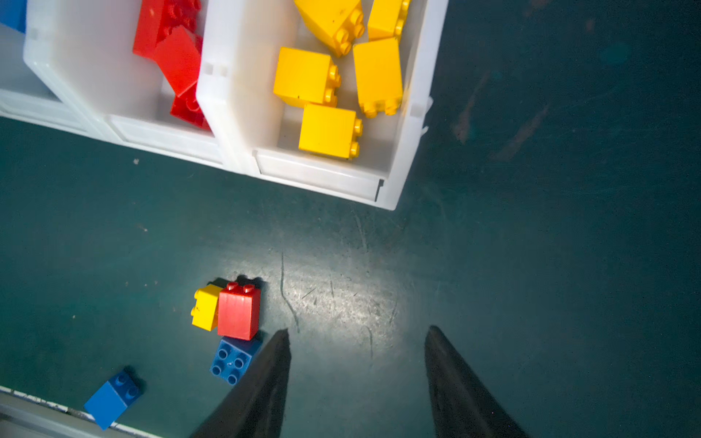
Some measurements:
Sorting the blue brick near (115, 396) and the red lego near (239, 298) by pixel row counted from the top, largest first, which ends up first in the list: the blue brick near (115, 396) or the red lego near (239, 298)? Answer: the blue brick
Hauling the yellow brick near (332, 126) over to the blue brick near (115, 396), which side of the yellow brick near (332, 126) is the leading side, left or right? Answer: left
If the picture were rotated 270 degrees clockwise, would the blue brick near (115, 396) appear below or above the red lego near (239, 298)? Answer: below
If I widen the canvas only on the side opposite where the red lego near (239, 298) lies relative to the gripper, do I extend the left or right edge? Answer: right
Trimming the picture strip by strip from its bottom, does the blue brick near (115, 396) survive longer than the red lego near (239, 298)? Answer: no
